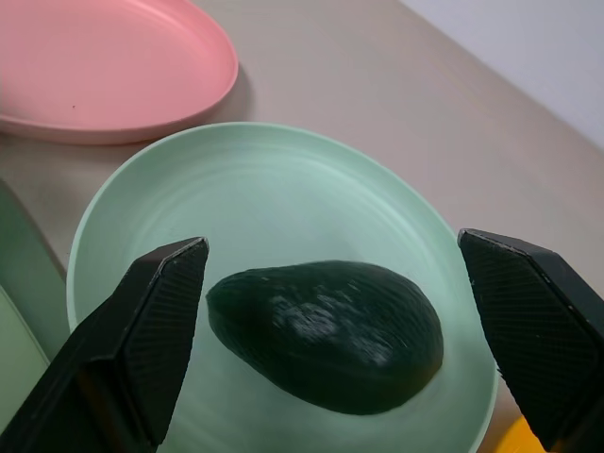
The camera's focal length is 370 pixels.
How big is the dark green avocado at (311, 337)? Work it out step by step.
Physical size ~ 8.2 cm
Endpoints: (218, 337), (442, 337)
Apparent size = 442 - 218 = 224 px
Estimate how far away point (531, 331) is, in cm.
7.2
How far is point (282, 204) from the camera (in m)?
0.21
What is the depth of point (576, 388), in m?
0.06
